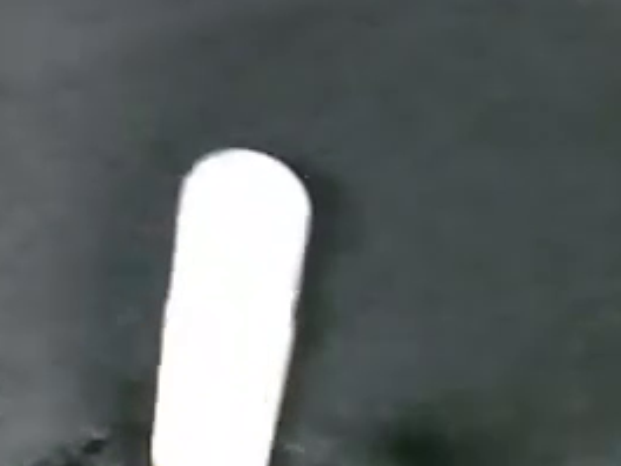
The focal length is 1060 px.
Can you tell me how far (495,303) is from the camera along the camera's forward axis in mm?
105

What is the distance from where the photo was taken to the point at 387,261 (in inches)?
4.07

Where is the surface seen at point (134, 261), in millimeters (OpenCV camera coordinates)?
(-18, 3, 105)

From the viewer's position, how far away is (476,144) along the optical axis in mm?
98

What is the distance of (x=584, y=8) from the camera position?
93mm

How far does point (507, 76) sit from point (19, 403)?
0.059m

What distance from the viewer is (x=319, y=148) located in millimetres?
98

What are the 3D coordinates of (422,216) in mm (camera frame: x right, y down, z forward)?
(10, -1, 101)

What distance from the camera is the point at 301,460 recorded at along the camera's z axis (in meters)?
0.116

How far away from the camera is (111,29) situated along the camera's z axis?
94 millimetres

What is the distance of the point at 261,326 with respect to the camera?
0.109m

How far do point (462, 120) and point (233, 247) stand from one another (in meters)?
0.025

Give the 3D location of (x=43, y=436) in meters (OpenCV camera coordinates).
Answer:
(-0.030, 0.023, 0.114)

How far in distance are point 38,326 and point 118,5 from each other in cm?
3.4

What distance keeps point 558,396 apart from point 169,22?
5.3 centimetres

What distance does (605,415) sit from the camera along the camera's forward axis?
110 mm

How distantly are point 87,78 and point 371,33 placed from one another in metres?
0.025

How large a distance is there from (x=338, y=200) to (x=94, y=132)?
24mm
